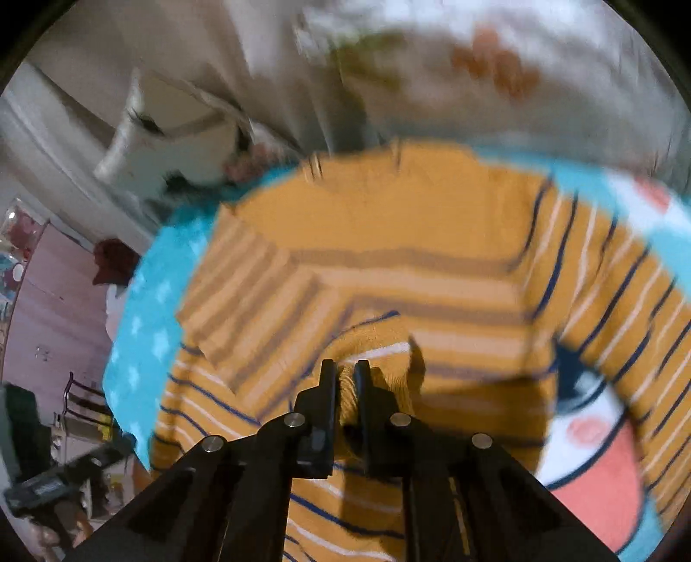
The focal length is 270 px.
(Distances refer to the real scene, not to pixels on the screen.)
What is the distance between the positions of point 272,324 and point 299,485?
0.136m

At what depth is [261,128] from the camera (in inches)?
13.08

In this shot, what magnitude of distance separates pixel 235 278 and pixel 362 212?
15.1 centimetres

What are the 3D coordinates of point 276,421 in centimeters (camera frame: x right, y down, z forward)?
(-2.1, 4.0, 7.8)

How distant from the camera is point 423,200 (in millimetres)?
220

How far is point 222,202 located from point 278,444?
457 mm

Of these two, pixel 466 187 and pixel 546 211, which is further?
pixel 466 187

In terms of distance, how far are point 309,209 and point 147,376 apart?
344 millimetres

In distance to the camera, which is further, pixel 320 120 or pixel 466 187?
pixel 320 120

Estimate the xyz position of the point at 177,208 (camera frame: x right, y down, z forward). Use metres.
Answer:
(-0.408, -0.221, 0.545)

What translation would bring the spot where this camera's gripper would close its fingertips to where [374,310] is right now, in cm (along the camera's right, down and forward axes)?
(2.2, -2.7, 6.1)

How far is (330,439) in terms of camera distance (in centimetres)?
7.4

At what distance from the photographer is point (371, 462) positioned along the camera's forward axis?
6.5cm

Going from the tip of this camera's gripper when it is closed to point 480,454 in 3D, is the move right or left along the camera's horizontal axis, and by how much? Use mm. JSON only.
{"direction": "right", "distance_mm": 38}

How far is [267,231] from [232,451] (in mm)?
264

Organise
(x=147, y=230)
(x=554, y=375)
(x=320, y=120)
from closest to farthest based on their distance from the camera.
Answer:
(x=554, y=375), (x=320, y=120), (x=147, y=230)

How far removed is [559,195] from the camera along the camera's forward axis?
0.509ft

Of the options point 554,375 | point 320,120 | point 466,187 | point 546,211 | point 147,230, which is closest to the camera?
point 554,375

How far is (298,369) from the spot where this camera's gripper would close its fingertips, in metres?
0.078

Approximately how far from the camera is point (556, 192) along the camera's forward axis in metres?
0.157

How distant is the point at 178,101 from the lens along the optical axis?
0.208 metres

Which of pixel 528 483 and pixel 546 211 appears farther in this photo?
pixel 546 211

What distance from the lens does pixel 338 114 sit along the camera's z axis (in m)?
0.297

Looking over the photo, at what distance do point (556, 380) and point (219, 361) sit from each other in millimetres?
281

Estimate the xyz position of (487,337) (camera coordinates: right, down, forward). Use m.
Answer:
(0.093, 0.025, 0.150)

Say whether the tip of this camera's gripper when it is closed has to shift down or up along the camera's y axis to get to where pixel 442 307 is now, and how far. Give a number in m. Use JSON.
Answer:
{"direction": "up", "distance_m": 0.030}

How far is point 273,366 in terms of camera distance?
208 millimetres
